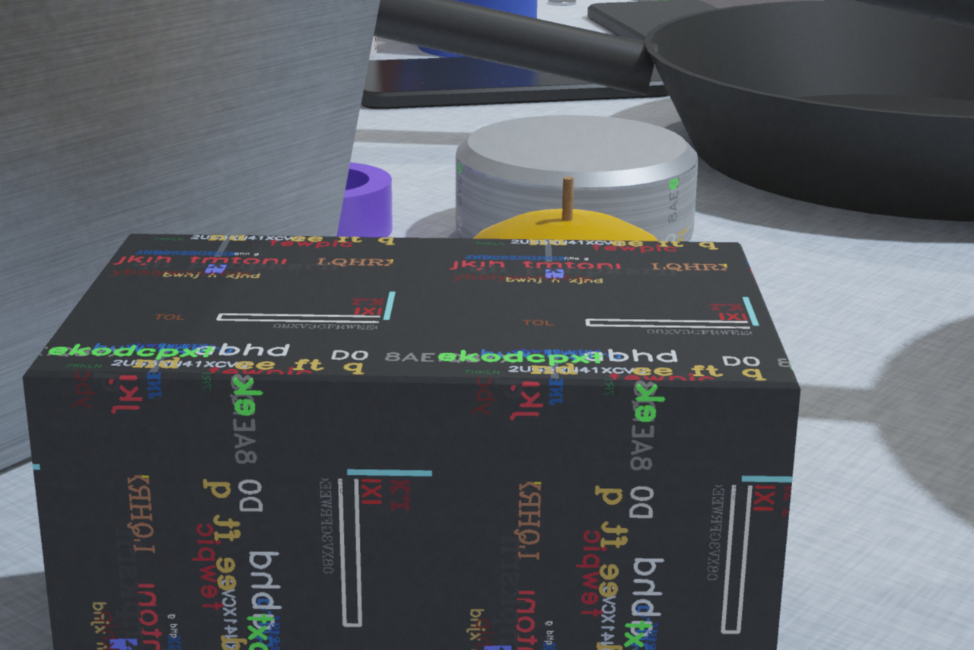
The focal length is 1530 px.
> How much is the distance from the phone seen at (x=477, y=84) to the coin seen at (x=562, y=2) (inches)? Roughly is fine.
11 inches
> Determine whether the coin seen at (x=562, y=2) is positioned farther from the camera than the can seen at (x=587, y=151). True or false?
true
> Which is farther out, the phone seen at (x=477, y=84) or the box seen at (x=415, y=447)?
the phone
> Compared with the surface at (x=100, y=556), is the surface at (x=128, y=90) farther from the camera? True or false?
true
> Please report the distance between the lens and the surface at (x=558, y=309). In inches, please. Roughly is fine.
11 inches
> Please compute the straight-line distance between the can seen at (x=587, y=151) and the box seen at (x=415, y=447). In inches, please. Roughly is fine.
12 inches
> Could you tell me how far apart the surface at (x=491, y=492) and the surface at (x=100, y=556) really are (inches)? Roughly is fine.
3 inches
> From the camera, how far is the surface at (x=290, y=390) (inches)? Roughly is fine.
10 inches
